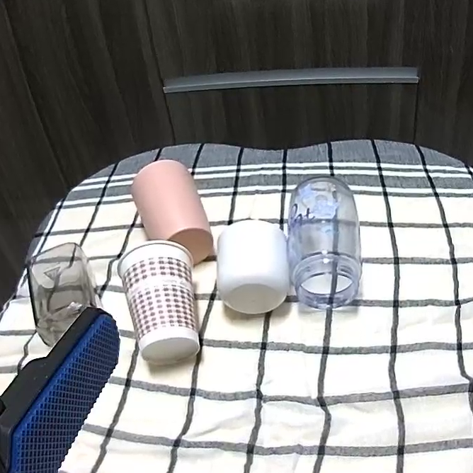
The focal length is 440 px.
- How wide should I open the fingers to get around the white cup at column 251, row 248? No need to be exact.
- Roughly 0.06 meters.
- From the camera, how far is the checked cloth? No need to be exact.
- It's 0.27 meters away.
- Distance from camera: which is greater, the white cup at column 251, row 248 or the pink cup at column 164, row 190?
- The pink cup is more distant.
